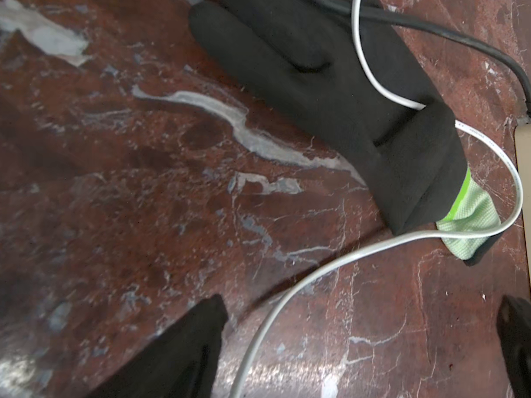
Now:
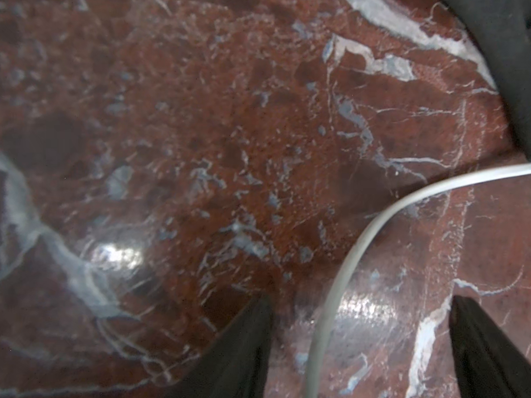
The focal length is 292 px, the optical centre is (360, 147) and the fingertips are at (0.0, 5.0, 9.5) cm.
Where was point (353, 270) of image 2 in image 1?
[259, 346]
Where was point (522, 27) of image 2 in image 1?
[373, 148]
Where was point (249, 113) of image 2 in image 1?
[170, 242]
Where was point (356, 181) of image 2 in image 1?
[260, 276]
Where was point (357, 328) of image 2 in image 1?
[269, 396]
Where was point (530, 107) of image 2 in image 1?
[388, 199]
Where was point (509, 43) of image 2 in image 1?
[365, 159]
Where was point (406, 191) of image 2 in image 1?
[302, 276]
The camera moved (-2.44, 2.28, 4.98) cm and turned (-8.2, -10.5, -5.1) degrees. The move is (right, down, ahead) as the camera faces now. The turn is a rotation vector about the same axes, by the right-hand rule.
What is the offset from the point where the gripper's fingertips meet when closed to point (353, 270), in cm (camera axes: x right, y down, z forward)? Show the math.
Same point in image 1: (259, 346)
Lens distortion: small
With the camera's turn undone = (259, 346) rotated by (8.2, 10.5, 5.1) degrees = (308, 276)
Parallax in x = 308 - 353 = -45 px
Pixels from centre = 308 - 360 = -52 px
Depth = (focal length · move right - pixels from centre · move ahead) / parallax = (292 · (-2.44) - (-52) · 4.98) / (-45) = (-712.48 - (-258.96)) / (-45) = -453.52 / (-45) = 10.1 cm
Right of the camera ≈ -0.3 cm
Down from the camera ≈ 4.0 cm
Offset = (right, down, depth) - fingertips = (-0.3, 4.0, 10.1) - (0.0, 5.0, 9.5) = (-0.3, -1.0, 0.6) cm
If I closed now, would that point be between the fingertips? maybe
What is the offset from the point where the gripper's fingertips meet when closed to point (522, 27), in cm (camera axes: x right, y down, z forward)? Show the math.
Same point in image 1: (373, 148)
Lens distortion: small
With the camera's turn undone = (373, 148) rotated by (8.2, 10.5, 5.1) degrees = (430, 109)
Parallax in x = 430 - 522 = -92 px
Pixels from centre = 430 - 360 = 70 px
Depth = (focal length · move right - pixels from centre · move ahead) / parallax = (292 · (-2.44) - 70 · 4.98) / (-92) = (-712.48 - 348.6) / (-92) = -1061.08 / (-92) = 11.5 cm
Right of the camera ≈ 6.4 cm
Down from the camera ≈ -4.4 cm
Offset = (right, down, depth) - fingertips = (6.4, -4.4, 11.5) - (0.0, 5.0, 9.5) = (6.4, -9.4, 2.0) cm
If I closed now, would that point be between the fingertips? no
